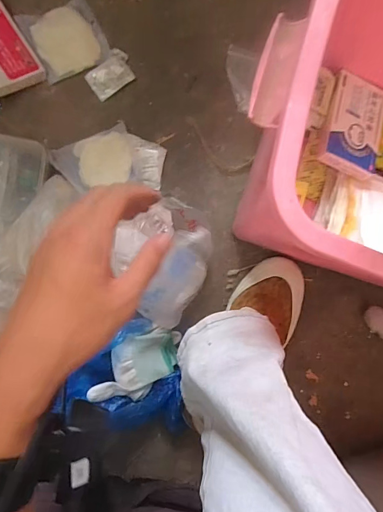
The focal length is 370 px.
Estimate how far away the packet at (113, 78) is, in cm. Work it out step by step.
Edges: (87, 84), (127, 55)
Physical size ≈ 7.1 cm
Size in the image = √((127 − 87)² + (84 − 55)²) = 49 px
Depth = focal length × physical size ÷ size in the image = 370 × 7.1 ÷ 49 = 53.6 cm
